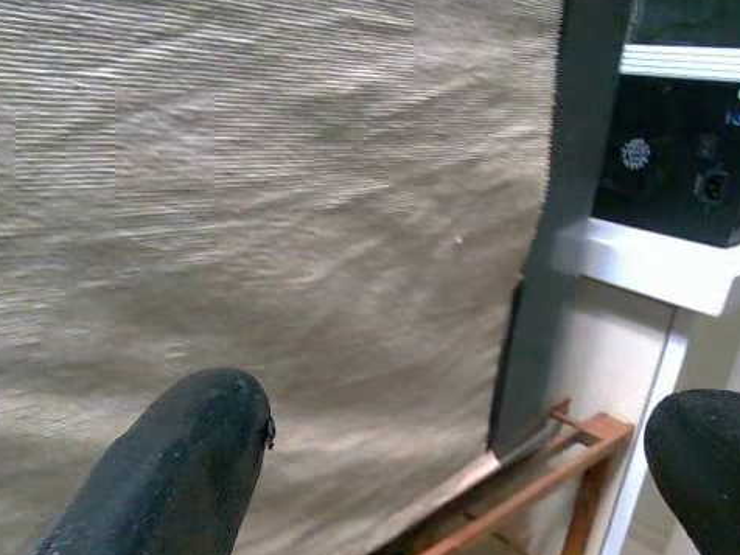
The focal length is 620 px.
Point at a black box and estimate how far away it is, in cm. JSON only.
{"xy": [712, 160], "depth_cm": 57.0}
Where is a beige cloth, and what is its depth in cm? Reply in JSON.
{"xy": [283, 185], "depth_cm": 24.0}
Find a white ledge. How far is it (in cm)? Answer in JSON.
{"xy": [705, 279], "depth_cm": 50.5}
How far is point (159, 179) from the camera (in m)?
0.207
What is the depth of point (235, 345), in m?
0.253
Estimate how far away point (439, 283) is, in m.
0.330
